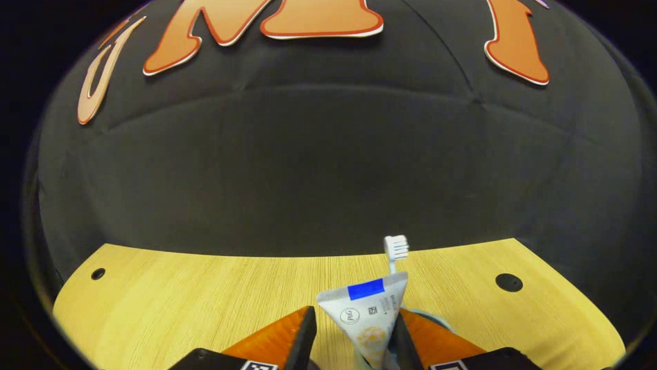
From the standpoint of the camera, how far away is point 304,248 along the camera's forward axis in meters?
0.380

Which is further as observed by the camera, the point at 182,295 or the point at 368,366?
the point at 182,295

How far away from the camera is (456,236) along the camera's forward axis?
0.359 metres

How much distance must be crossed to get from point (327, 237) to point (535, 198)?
441mm

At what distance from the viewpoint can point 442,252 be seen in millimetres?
366

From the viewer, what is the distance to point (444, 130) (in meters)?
0.278

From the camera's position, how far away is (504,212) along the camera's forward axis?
33.1 cm

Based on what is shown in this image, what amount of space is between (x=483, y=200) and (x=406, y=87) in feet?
0.833

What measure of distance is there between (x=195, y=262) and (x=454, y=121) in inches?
21.62

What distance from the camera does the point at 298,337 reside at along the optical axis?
0.090 metres

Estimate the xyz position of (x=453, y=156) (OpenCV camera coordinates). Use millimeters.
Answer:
(184, -54, 293)

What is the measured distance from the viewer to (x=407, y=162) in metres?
0.303

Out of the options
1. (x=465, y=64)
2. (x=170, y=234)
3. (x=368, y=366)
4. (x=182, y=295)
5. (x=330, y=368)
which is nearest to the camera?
(x=368, y=366)

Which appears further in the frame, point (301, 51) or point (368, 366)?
point (301, 51)

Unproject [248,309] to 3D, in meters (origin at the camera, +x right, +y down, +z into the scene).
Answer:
(-0.127, 0.204, 0.267)

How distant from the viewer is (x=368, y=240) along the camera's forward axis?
1.200ft

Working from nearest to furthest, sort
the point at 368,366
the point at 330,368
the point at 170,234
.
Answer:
the point at 368,366 < the point at 330,368 < the point at 170,234

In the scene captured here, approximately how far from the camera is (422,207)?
1.093ft

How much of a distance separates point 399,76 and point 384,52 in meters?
0.043

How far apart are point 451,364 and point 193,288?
1.340ft

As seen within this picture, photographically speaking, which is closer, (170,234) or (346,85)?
(346,85)

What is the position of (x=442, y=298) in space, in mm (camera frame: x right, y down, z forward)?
(166, 187, 256)
